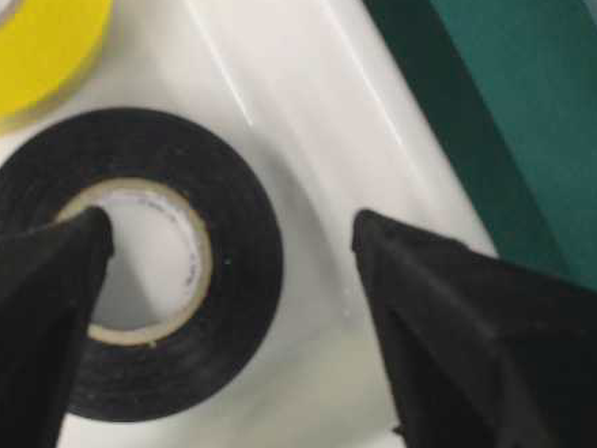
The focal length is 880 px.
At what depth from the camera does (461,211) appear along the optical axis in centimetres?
20.0

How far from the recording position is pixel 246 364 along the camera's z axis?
0.201 m

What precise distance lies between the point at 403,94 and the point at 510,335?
113 millimetres

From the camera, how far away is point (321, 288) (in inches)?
8.89

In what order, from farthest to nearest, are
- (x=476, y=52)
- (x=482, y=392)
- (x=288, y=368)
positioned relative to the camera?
(x=476, y=52) → (x=288, y=368) → (x=482, y=392)

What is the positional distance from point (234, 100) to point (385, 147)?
46mm

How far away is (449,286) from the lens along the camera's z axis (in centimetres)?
10.9

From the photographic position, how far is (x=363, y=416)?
201mm

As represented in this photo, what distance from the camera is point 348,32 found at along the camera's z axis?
0.648 ft

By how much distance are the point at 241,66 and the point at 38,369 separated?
0.389 feet

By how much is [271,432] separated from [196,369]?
25 millimetres

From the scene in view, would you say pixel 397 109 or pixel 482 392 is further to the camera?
pixel 397 109

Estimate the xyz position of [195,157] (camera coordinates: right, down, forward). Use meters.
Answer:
(-0.024, -0.015, 0.204)

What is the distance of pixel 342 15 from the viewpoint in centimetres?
19.8

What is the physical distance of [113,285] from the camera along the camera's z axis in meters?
0.199

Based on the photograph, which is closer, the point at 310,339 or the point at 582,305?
the point at 582,305

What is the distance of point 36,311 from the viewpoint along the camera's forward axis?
0.113 m

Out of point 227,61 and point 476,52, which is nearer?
point 227,61

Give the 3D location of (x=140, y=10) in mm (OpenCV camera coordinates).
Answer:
(-41, -55, 224)

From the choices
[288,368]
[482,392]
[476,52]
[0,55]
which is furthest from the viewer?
[476,52]

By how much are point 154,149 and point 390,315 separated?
0.281 ft

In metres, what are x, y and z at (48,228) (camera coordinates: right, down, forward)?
(-0.039, 0.001, 0.136)

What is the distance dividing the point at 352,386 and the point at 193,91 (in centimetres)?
8.3
